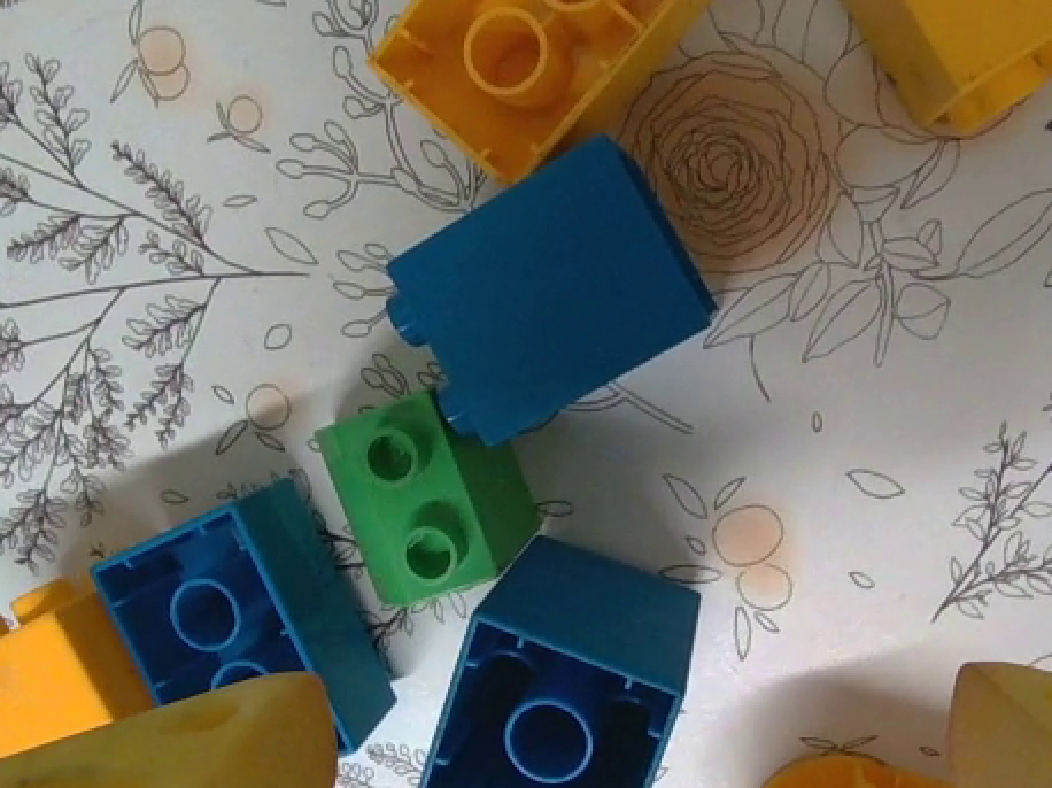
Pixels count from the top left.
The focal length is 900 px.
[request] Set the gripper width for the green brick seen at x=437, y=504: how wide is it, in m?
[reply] Somewhere near 0.030 m.
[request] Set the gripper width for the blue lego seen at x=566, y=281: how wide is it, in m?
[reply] Somewhere near 0.039 m.
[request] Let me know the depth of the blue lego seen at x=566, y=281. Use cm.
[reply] Roughly 12.9 cm from the viewpoint.
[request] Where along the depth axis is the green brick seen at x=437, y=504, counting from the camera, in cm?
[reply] Around 13.9 cm.
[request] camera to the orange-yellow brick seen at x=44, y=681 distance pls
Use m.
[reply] Looks like 0.149 m.
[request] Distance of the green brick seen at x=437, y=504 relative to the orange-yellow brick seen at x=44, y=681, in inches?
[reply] approx 3.0 in
